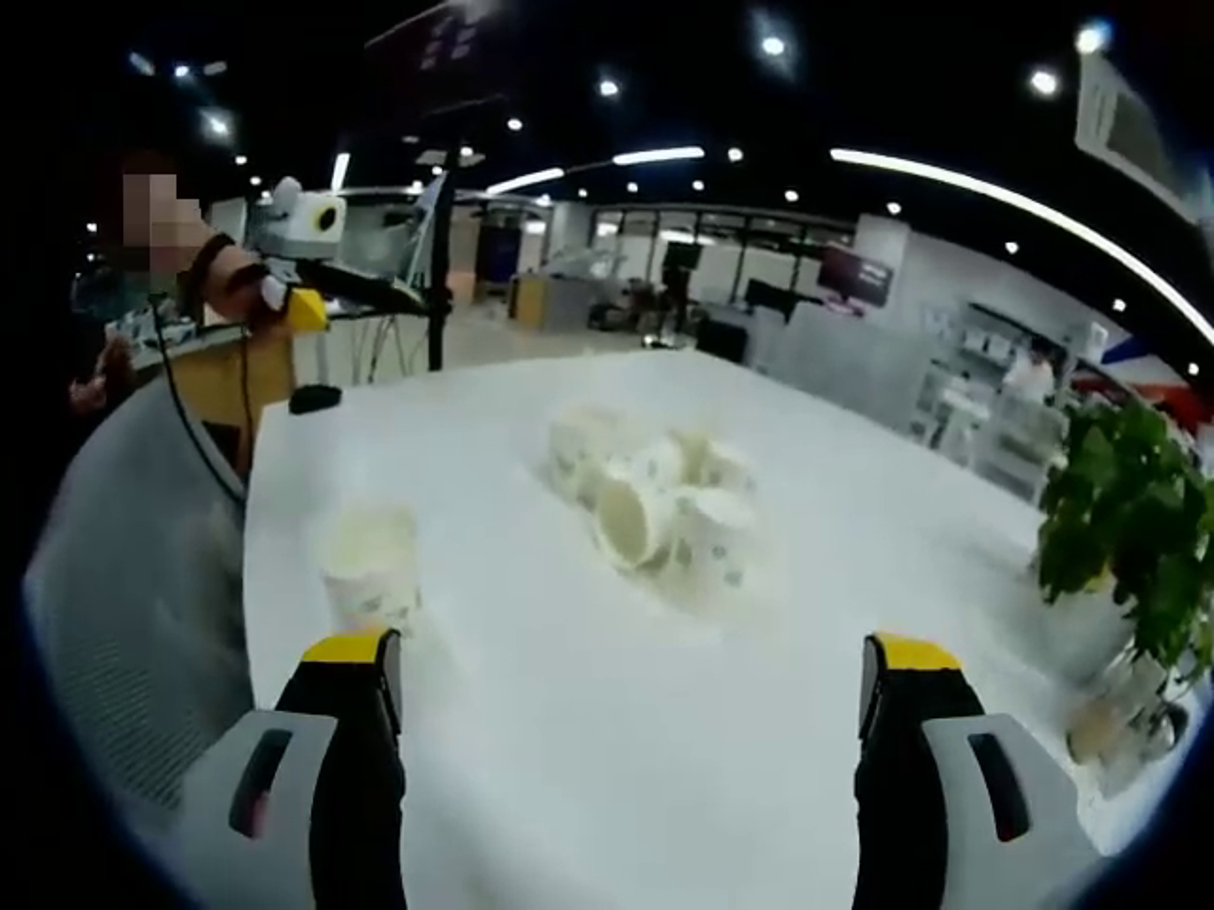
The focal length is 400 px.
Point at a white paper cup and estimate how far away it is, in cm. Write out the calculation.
Position in the image: (634, 510)
Endpoints: (620, 567), (643, 475)
Size in pixels = √((643 - 620)² + (567 - 475)²) = 95 px
Physical size ≈ 8.0 cm
Distance from the camera = focal length · physical size / size in pixels = 400 · 8.0 / 95 = 33.7 cm
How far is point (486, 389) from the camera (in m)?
0.665
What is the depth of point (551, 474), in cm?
43.9
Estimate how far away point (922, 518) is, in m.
0.472
